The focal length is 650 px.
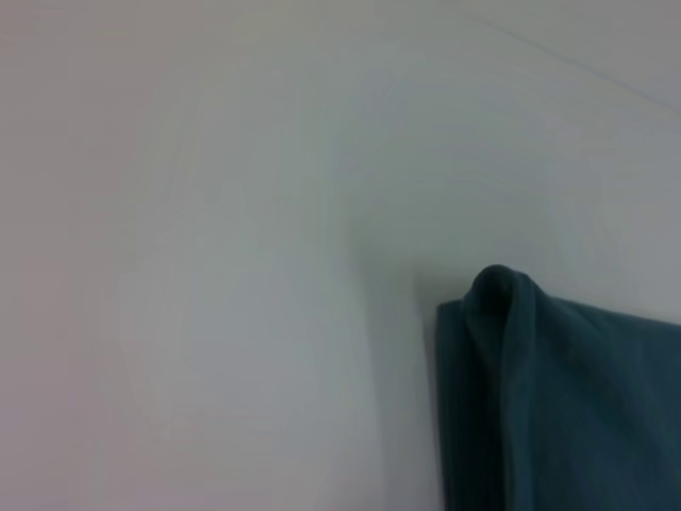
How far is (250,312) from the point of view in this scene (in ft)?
0.74

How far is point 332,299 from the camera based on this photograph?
0.792 ft

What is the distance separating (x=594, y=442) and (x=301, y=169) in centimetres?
15.9

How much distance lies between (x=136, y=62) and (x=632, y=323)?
243mm

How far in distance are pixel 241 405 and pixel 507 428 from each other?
10.2 centimetres

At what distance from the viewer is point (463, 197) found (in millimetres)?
296

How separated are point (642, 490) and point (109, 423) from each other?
20.4cm

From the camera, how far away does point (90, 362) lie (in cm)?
19.3

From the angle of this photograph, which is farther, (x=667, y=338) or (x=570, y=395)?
(x=667, y=338)

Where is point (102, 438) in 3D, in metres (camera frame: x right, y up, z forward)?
(-0.065, -0.050, 0.185)

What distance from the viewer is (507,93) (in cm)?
34.5

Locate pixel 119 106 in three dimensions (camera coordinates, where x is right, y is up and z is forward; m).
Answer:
(-0.078, 0.056, 0.238)

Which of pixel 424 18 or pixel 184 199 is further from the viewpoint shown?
pixel 424 18

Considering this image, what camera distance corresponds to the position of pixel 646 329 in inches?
11.92

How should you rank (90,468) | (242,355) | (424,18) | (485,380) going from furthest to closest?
1. (424,18)
2. (485,380)
3. (242,355)
4. (90,468)

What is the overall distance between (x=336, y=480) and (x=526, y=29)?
28.9cm

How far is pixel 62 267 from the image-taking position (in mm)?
202

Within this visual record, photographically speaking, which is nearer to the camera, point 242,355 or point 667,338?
point 242,355

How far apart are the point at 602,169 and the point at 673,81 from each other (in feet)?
0.43

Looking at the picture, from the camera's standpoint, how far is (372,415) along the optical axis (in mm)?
228

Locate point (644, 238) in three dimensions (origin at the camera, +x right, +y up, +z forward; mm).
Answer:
(160, 11, 337)

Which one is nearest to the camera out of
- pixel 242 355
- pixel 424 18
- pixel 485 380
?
pixel 242 355

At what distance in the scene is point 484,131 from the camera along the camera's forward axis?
32.3 cm
